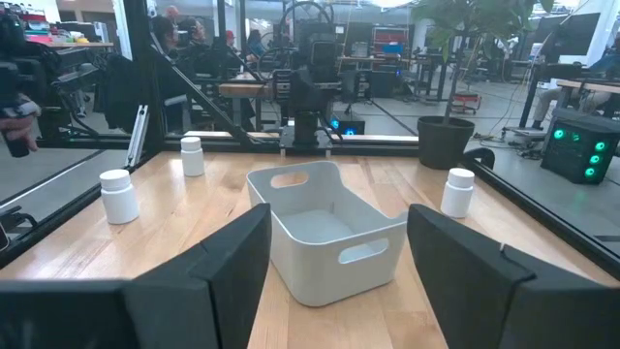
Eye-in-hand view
Q1. For the white bottle seen at [117, 188] to end up at the basket seen at [327, 263], does it shift right or left?
A1. right

Q2. The white bottle seen at [117, 188] stays put while the basket seen at [327, 263] is moved to it. Is that move closer to the camera or farther from the camera?
A2. farther

Q3. The basket seen at [327, 263] doesn't move. Which direction in the frame, up or down, does the white bottle seen at [117, 188] have to travel to reach it?
A3. down

